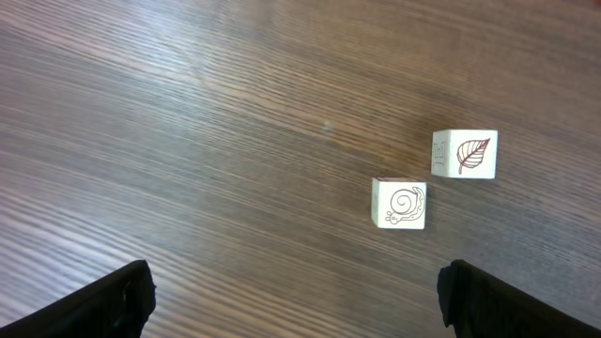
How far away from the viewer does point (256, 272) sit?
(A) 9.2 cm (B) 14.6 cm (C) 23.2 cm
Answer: C
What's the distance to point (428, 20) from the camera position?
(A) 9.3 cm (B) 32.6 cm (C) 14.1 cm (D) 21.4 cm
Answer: D
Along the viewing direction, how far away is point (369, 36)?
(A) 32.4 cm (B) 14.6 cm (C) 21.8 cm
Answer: C
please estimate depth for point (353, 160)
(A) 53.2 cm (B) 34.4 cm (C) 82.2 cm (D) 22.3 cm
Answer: D
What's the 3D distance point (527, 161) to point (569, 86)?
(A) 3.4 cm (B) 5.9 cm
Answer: B
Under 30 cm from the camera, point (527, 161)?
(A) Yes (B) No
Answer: A
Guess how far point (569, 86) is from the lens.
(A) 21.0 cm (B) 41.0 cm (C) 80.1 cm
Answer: A
